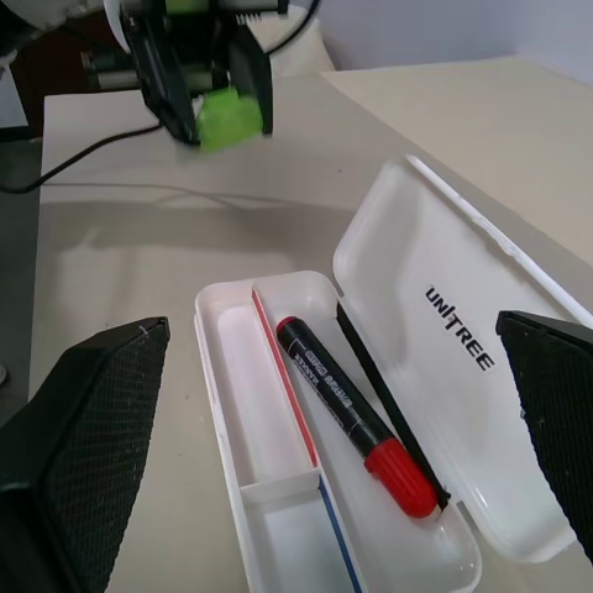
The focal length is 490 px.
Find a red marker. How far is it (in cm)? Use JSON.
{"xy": [389, 462], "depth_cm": 21.0}
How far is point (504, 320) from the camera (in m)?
0.10
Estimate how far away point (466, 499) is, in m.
0.20
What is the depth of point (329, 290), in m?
0.30
